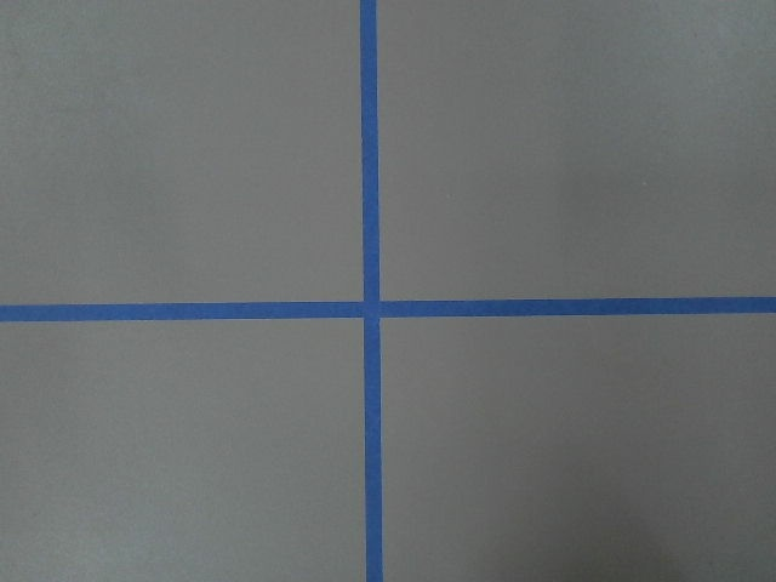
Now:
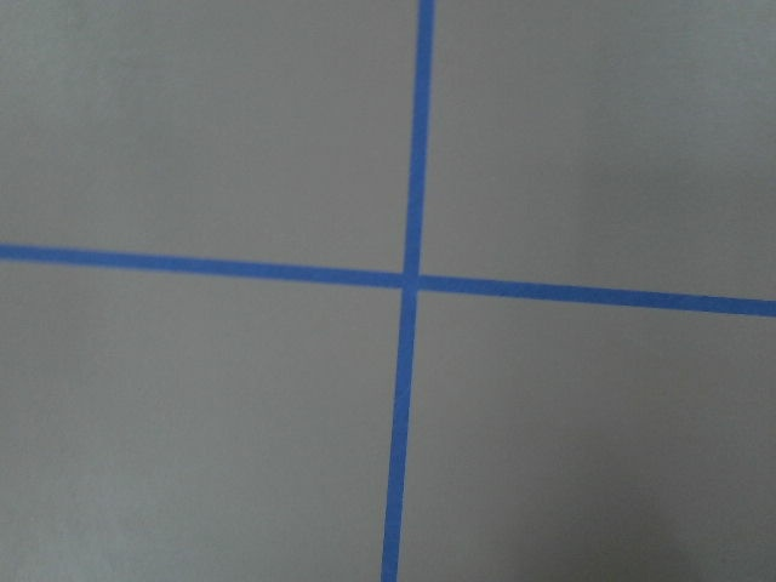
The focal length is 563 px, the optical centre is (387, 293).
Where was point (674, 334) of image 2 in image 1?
[642, 342]
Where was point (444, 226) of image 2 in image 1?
[402, 250]
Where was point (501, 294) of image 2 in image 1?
[465, 314]
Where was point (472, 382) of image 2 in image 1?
[442, 406]
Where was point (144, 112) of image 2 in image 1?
[90, 157]
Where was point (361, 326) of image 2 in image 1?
[326, 358]
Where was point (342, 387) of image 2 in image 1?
[311, 421]
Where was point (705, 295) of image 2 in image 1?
[669, 300]
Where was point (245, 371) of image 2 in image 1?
[211, 413]
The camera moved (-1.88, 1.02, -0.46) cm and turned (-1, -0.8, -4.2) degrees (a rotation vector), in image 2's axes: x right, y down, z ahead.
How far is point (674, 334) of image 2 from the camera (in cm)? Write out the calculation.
Match in image 1: (642, 342)
Lens distortion: small
With the camera's turn undone = (642, 342) rotated by (1, 0.8, 4.2) degrees = (647, 351)
Disparity in x = 647 − 674 = -27 px
Pixels from centre = 647 − 387 = 260 px
Depth = (focal length × move right − pixels from centre × move ahead) / disparity = (563 × (-1.88) − 260 × (-0.46)) / (-27) = (-1058.44 − (-119.6)) / (-27) = -938.84 / (-27) = 34.8 cm
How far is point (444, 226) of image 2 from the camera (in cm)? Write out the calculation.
Match in image 1: (402, 250)
Lens distortion: small
With the camera's turn undone = (402, 250) rotated by (1, 0.8, 4.2) degrees = (413, 242)
Disparity in x = 413 − 444 = -31 px
Pixels from centre = 413 − 387 = 26 px
Depth = (focal length × move right − pixels from centre × move ahead) / disparity = (563 × (-1.88) − 26 × (-0.46)) / (-31) = (-1058.44 − (-11.96)) / (-31) = -1046.48 / (-31) = 33.8 cm
